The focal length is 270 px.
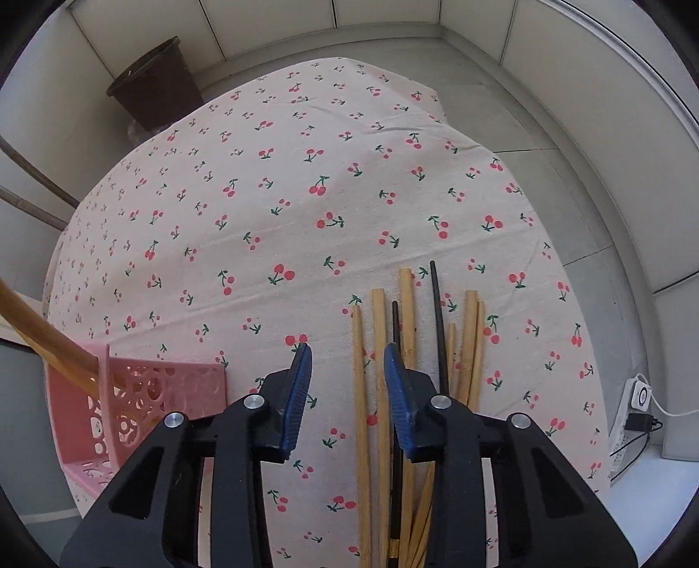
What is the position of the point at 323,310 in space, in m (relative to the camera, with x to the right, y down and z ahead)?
(-0.016, 0.016, 0.163)

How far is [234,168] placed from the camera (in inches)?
7.77

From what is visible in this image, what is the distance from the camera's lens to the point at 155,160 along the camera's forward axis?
0.220 metres

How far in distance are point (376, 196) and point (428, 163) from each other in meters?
0.053

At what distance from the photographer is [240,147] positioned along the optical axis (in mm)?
205

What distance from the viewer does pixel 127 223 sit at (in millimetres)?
197

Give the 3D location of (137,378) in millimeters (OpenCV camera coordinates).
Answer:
(-87, 38, 80)

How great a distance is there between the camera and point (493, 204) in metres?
0.176

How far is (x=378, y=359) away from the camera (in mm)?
150

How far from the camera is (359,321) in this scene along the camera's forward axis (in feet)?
0.518

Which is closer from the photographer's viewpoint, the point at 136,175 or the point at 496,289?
the point at 496,289

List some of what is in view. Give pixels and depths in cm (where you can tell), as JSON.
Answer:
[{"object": "pink basket", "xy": [144, 393], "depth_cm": 8.2}, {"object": "dark bin", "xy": [153, 83]}, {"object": "cherry-print tablecloth", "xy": [262, 197], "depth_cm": 18.4}, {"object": "chopsticks", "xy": [408, 351]}]

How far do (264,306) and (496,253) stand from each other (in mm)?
159

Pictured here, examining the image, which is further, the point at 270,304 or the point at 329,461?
the point at 270,304

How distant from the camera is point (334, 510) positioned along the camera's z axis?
125 millimetres

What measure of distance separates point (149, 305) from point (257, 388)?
0.118m

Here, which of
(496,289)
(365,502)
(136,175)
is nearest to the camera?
(365,502)

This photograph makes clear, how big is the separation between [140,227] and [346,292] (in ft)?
0.670
